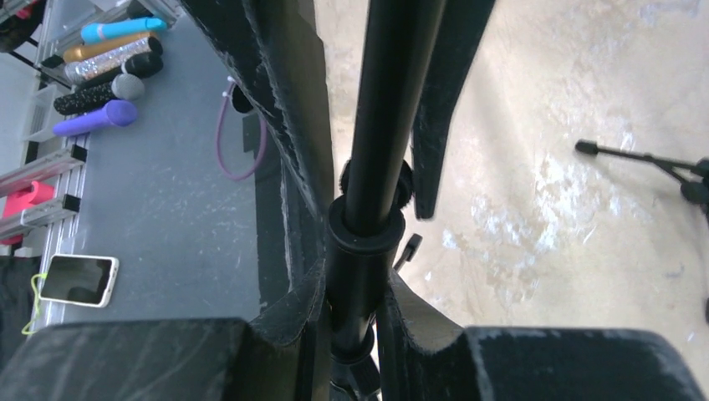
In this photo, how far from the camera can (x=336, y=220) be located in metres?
0.087

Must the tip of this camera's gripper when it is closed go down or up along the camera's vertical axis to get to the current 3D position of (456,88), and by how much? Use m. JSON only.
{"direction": "up", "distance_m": 0.053}

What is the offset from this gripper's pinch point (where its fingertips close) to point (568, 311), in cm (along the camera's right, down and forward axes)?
(20.5, 7.8, 20.6)

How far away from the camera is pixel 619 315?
0.338 meters

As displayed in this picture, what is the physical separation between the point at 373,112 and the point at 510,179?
0.388m

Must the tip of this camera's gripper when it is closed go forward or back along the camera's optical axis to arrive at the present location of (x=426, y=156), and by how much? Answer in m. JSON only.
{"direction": "back", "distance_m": 0.051}

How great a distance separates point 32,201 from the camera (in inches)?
28.45

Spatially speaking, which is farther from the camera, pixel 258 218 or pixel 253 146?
pixel 253 146

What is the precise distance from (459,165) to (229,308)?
0.356 m

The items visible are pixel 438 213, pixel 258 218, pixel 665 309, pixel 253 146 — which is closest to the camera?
pixel 665 309

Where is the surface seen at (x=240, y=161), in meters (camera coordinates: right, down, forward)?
(-0.187, -0.068, 0.561)

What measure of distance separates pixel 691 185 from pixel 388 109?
0.364 m

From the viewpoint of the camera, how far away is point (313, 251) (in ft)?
1.548

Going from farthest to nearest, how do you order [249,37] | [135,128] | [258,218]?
[135,128] → [258,218] → [249,37]

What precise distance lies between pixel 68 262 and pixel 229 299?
363 millimetres

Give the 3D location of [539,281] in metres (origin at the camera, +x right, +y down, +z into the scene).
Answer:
(0.183, 0.078, 0.371)

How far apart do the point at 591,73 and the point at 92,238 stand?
2.647ft

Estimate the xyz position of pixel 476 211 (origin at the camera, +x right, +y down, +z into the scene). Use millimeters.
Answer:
(132, 7, 415)

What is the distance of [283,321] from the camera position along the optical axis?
3.24 inches

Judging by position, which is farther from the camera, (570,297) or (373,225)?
(570,297)

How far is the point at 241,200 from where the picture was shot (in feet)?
1.768

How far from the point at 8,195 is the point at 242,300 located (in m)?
0.682

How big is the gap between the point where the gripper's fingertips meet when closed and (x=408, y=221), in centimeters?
30.0

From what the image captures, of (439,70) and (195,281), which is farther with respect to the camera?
(195,281)

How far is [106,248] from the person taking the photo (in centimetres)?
62.0

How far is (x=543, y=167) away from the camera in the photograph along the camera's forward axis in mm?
402

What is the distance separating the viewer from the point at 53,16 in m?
1.064
